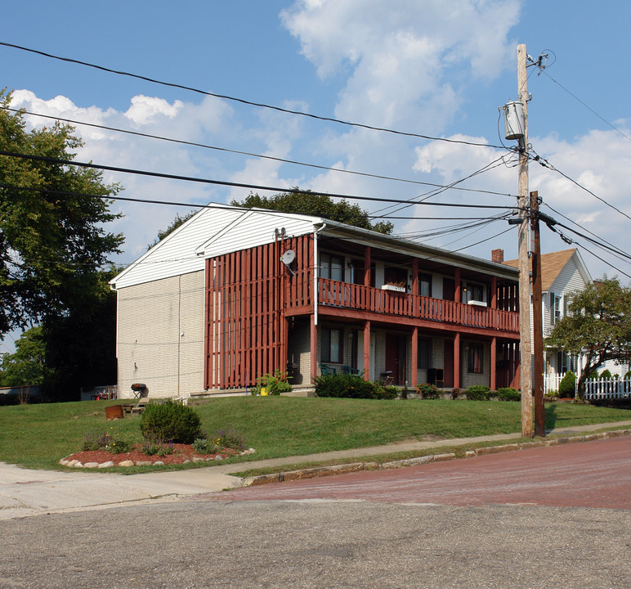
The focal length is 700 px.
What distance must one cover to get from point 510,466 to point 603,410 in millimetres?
16870

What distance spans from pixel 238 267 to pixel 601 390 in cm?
2006

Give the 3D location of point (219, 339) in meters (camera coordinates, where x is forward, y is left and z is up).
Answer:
(29.64, 4.07, -1.89)

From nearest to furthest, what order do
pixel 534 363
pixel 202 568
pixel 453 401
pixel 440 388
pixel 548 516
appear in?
pixel 202 568, pixel 548 516, pixel 534 363, pixel 453 401, pixel 440 388

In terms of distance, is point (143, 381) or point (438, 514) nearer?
point (438, 514)

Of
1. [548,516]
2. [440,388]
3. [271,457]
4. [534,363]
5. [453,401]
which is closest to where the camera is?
[548,516]

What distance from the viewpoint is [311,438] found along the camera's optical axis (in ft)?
57.4

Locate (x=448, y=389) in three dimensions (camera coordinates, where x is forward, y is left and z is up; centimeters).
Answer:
(3042, -577, -414)

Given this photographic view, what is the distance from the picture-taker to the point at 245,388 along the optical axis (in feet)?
88.2

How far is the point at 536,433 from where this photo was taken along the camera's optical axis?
756 inches

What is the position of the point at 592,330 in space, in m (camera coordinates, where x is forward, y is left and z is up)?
(30.86, -12.19, -1.60)

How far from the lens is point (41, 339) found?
45.9 meters

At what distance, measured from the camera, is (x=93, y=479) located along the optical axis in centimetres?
1259

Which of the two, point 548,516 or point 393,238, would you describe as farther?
point 393,238

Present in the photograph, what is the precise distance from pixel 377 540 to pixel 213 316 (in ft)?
79.8

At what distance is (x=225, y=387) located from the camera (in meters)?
28.7

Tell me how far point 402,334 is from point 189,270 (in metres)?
10.2

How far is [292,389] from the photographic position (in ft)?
85.8

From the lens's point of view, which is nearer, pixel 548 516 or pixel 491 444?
pixel 548 516

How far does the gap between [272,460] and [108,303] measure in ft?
111

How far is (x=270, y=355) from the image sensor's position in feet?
88.6

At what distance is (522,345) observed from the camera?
1884 cm

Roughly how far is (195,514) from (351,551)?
3.11 m
